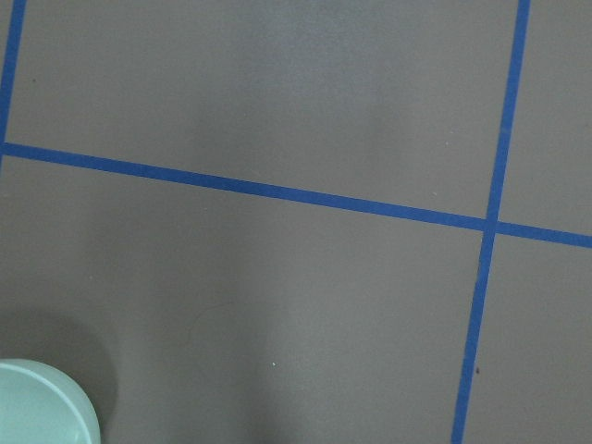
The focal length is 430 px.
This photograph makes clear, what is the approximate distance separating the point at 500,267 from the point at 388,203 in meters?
0.108

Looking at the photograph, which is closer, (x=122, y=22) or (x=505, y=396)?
(x=122, y=22)

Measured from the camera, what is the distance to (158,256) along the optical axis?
0.340 metres

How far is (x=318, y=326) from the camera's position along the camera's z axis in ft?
1.142

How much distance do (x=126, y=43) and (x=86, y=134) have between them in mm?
78

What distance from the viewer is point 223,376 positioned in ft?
1.134

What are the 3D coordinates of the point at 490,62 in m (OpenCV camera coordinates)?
(0.159, -0.129, 0.348)

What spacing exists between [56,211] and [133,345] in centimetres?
12.2

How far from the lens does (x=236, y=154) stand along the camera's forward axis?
1.120 feet

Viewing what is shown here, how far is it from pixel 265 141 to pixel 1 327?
0.837 feet

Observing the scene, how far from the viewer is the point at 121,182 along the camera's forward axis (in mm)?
337

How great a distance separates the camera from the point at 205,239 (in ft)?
1.121

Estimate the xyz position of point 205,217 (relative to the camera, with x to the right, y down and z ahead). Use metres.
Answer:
(-0.072, -0.002, 0.341)

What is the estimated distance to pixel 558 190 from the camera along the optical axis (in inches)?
13.91

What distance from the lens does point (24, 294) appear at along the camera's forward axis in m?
0.336

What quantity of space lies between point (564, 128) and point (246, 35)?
271mm

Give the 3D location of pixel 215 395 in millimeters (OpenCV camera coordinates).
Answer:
(-65, 142, 346)

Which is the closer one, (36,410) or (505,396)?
(36,410)

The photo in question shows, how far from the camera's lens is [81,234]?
1.105ft

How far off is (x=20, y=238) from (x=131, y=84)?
0.149 metres
